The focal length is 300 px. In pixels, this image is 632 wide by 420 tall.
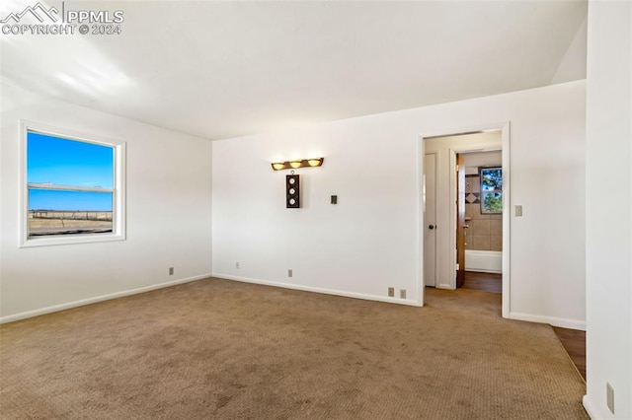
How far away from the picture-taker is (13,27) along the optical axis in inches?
88.6

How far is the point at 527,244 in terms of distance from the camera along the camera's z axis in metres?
3.34

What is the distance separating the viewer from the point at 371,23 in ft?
7.11

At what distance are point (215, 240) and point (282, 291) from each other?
74.9 inches

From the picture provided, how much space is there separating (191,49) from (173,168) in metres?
2.96

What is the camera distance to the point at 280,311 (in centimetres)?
367

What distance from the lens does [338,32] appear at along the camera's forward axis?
7.45ft

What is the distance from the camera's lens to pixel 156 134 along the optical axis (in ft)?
15.8

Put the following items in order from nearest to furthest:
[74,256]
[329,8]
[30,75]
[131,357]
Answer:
1. [329,8]
2. [131,357]
3. [30,75]
4. [74,256]

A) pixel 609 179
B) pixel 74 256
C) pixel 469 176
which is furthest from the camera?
pixel 469 176

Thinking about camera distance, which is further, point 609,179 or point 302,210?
point 302,210

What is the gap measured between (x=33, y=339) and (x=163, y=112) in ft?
9.65

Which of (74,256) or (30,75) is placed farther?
(74,256)

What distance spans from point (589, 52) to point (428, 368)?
7.71 ft

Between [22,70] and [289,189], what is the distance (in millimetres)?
3234

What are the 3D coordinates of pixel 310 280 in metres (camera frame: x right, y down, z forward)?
(-0.08, 1.10, 4.65)

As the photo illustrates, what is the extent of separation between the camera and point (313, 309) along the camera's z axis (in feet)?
12.3

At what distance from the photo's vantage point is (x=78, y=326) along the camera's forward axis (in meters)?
3.15

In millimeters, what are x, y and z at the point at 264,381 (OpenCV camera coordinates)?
(-368, 1216, 2123)

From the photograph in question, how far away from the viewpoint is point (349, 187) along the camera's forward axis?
14.3 ft

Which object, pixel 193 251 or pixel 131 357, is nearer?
pixel 131 357

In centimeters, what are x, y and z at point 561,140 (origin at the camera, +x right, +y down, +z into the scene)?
(264, -75, 322)

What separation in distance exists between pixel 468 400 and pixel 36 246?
4.63m
